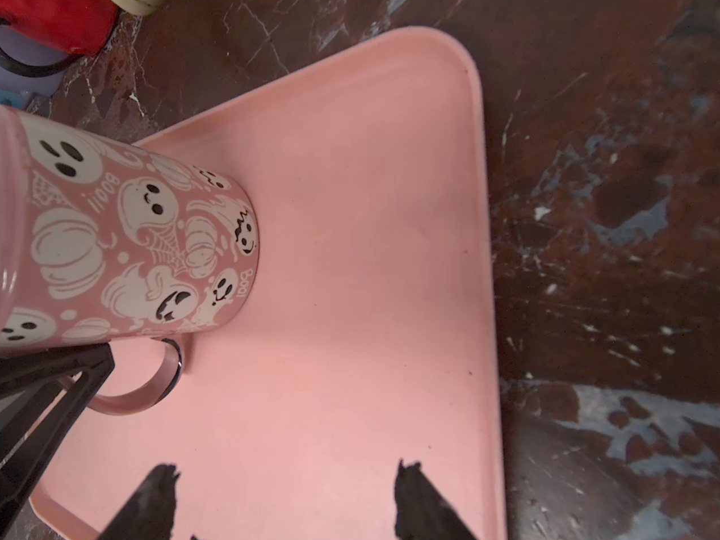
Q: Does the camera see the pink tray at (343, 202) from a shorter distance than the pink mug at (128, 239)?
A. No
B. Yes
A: A. No
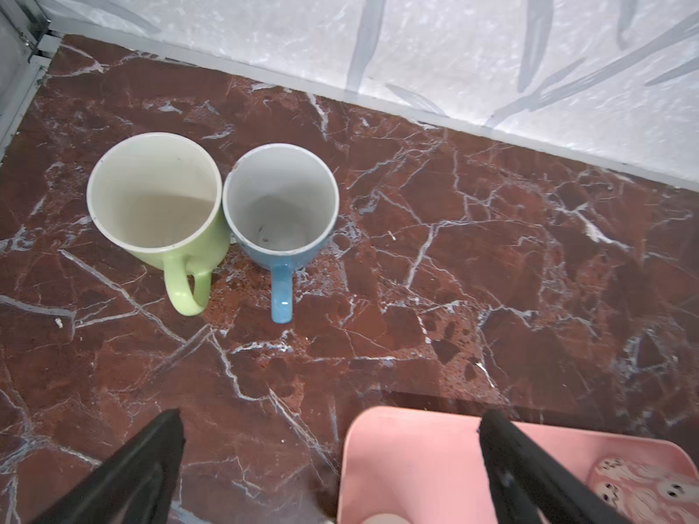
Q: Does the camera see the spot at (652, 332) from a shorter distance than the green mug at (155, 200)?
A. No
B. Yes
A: A. No
